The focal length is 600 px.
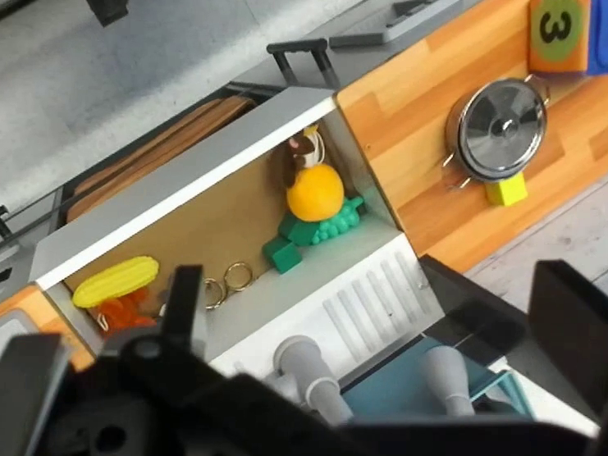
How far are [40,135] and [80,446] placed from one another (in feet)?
3.397

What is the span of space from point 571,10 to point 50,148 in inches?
33.03

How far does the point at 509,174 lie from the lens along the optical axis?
598 mm

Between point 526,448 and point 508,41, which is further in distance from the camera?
point 508,41

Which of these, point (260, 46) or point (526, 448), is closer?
point (526, 448)

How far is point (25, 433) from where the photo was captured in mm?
84

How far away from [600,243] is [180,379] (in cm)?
57.2

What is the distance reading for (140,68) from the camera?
3.434 feet

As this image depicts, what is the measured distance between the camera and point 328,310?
2.053ft

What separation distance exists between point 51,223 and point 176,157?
19.0cm

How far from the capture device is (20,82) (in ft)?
3.256

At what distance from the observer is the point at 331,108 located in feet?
1.891

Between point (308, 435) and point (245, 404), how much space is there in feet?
0.038

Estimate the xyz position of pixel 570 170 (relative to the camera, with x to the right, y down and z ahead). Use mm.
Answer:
(278, -61, 646)

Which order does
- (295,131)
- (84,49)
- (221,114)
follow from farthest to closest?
(84,49) → (221,114) → (295,131)

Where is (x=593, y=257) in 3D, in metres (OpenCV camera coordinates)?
(0.269, 0.028, 0.575)

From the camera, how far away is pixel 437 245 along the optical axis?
62.9 cm

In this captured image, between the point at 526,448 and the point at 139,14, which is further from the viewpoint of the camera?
the point at 139,14

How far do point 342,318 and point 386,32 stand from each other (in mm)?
320

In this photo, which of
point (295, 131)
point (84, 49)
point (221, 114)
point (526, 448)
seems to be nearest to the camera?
point (526, 448)

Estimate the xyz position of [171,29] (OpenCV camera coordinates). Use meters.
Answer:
(-0.234, -0.350, 1.046)

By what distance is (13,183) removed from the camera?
1028 millimetres

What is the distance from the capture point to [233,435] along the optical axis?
8.2 centimetres
